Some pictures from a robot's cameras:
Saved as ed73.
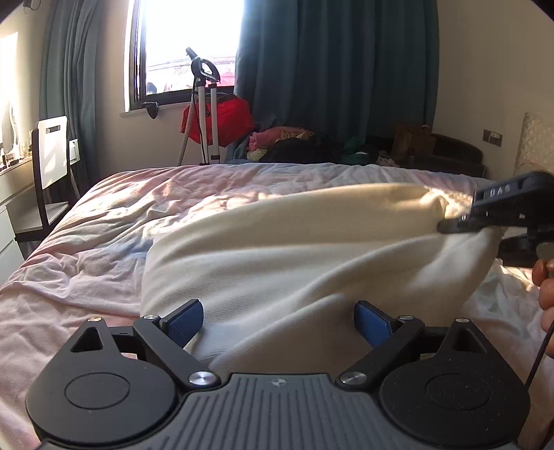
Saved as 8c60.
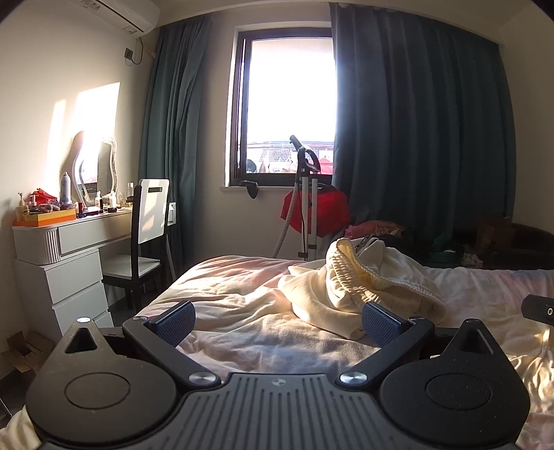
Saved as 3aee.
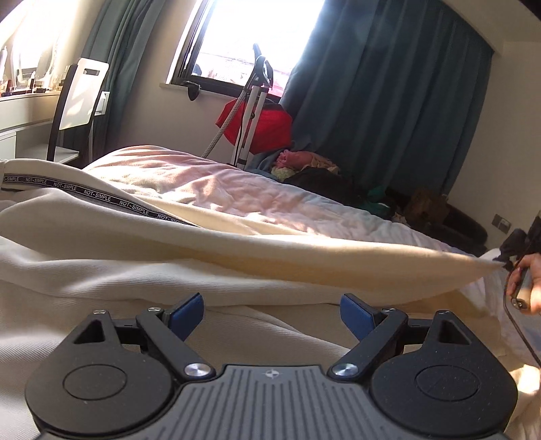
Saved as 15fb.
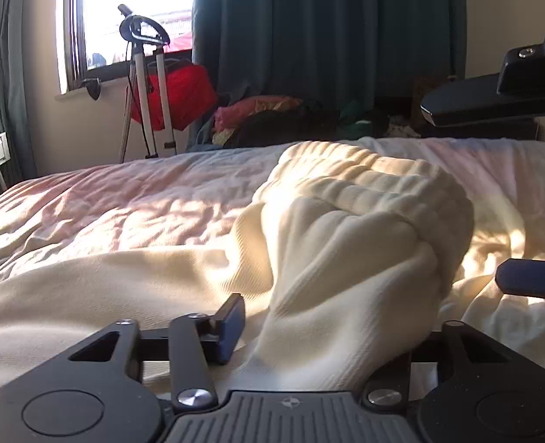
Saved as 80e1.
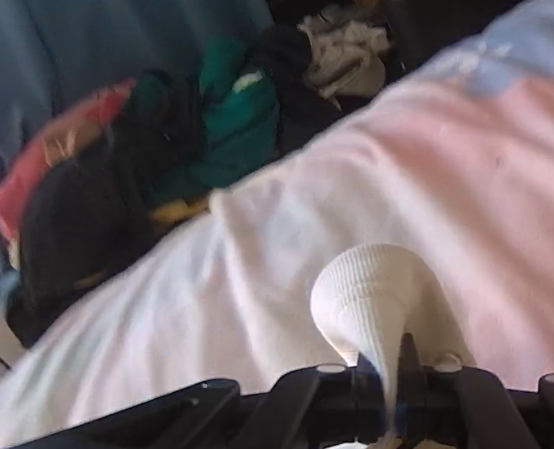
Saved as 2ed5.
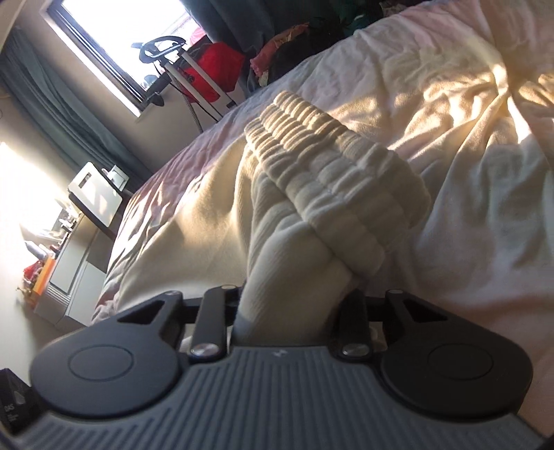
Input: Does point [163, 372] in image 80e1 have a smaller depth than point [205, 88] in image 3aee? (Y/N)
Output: Y
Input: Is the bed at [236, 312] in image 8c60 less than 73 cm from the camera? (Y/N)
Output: Y
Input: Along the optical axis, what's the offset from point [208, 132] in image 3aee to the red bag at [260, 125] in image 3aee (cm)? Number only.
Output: -29.8
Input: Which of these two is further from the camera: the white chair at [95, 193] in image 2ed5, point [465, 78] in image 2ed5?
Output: white chair at [95, 193] in image 2ed5
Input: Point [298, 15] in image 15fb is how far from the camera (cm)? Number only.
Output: 141.5
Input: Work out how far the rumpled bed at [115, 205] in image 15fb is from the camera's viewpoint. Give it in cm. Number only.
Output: 46.3
